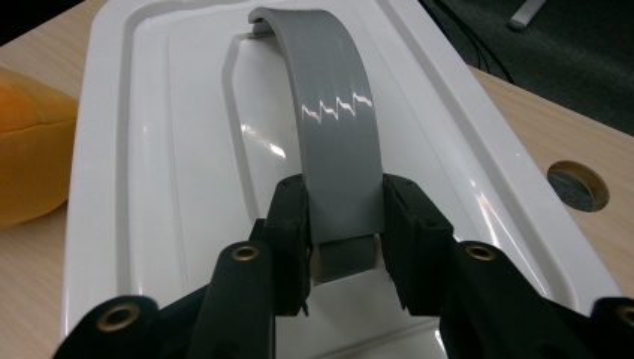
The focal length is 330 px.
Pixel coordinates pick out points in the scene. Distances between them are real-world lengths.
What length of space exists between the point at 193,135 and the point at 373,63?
14.0 cm

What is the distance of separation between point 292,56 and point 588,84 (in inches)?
60.93

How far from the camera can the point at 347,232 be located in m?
0.097

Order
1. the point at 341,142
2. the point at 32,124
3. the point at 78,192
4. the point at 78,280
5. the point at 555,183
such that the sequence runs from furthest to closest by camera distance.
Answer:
1. the point at 555,183
2. the point at 32,124
3. the point at 78,192
4. the point at 78,280
5. the point at 341,142

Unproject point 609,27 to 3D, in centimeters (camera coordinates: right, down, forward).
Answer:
(125.9, -65.5, 138.6)

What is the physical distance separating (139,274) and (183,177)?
2.30 inches

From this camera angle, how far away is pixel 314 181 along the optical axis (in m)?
0.096

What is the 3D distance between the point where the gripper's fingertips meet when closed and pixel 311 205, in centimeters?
2.0

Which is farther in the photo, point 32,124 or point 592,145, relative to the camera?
point 592,145

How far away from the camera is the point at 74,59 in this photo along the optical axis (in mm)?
337

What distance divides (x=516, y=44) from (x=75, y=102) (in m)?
1.560

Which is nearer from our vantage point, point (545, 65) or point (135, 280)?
point (135, 280)

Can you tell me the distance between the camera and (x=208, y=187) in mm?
191

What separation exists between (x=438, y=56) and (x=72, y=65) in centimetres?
35.6

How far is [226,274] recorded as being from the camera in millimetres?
63

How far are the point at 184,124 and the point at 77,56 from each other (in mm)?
232

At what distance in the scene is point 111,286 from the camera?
0.478 feet

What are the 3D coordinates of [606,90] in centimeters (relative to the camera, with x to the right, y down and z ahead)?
(108.2, -33.6, 120.0)

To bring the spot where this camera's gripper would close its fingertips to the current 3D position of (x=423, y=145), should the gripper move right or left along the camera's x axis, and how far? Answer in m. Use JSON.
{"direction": "right", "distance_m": 0.062}

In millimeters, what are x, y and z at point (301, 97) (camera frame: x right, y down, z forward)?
(-4, -25, 99)

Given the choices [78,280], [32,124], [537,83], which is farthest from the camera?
[537,83]

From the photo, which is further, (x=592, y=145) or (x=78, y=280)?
(x=592, y=145)

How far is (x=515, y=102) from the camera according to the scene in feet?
1.050

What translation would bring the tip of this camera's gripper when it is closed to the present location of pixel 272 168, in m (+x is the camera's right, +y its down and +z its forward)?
(-0.035, -0.016, 0.085)

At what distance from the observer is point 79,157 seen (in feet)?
0.607

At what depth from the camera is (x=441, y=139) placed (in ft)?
0.701

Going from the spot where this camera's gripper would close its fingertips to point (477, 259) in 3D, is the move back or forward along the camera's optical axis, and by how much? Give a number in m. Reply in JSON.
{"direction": "back", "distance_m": 0.043}
